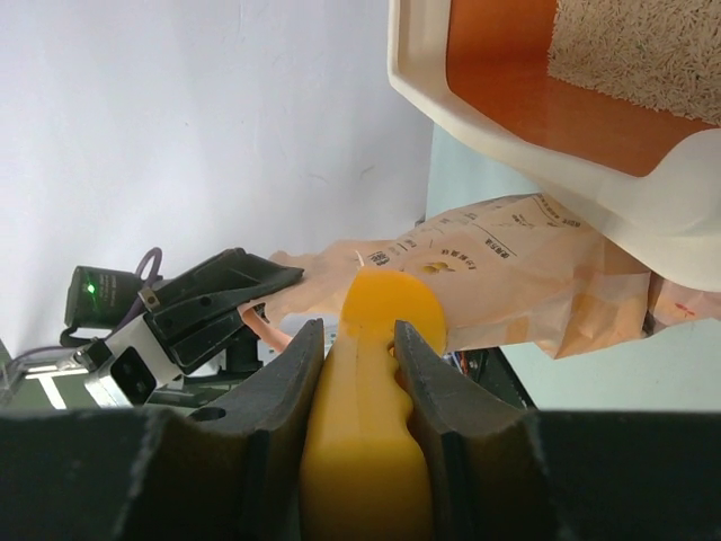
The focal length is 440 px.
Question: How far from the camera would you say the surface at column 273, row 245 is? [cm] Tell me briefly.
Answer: The z-distance from the camera to the surface at column 273, row 245 is 94.9 cm.

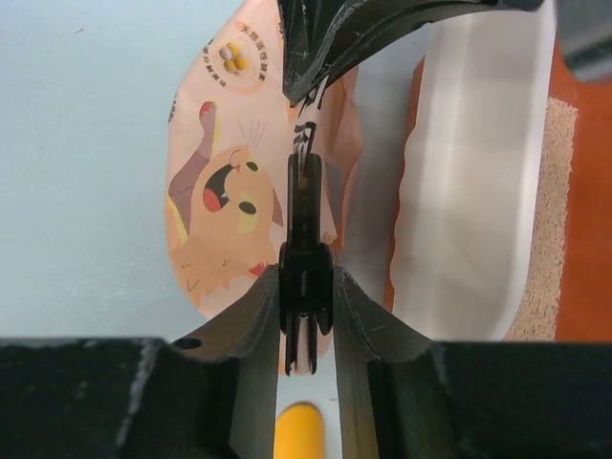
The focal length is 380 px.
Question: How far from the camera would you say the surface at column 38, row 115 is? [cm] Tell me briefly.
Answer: The z-distance from the camera to the surface at column 38, row 115 is 28.9 cm.

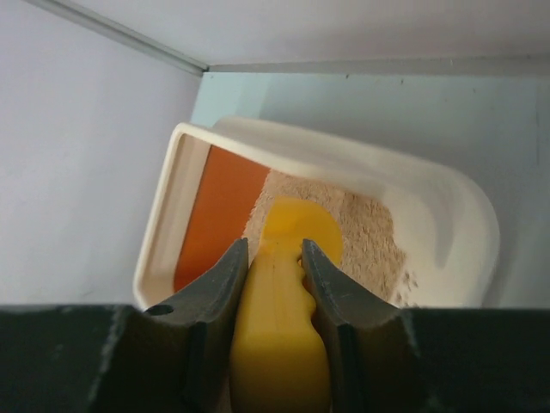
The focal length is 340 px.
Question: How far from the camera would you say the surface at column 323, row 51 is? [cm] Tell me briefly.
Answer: The z-distance from the camera to the surface at column 323, row 51 is 43.8 cm.

